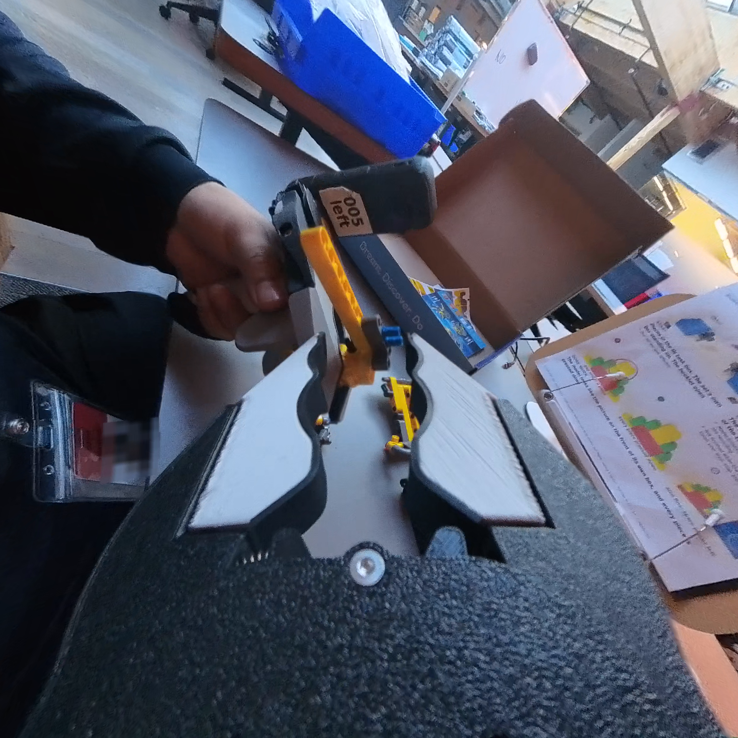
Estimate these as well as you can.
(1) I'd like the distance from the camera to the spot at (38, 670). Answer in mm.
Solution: ~165 millimetres
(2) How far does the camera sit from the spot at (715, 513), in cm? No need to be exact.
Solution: ~32 centimetres
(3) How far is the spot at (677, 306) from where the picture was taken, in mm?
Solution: ~396 millimetres
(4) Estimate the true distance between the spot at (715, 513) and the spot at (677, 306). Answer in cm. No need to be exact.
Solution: ~24 centimetres
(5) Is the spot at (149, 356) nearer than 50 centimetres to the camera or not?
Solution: yes
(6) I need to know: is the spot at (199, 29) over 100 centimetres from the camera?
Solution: yes
